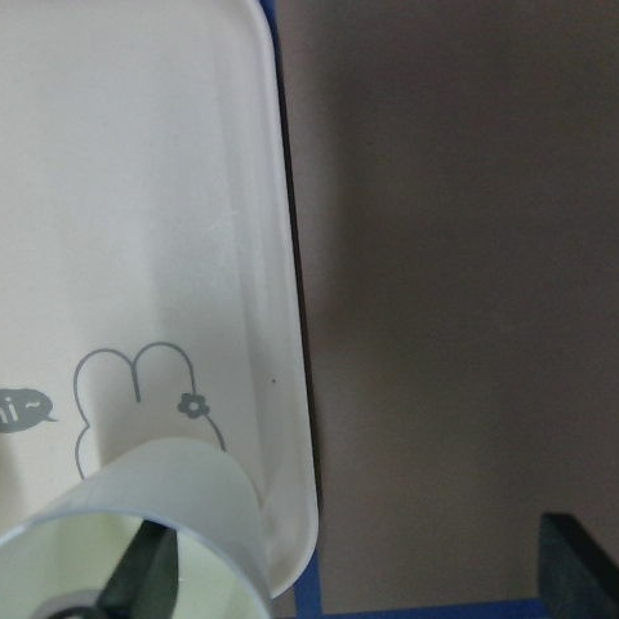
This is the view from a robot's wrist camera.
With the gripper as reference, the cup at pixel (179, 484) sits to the left.
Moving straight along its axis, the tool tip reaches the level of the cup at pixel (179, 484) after 18 millimeters.
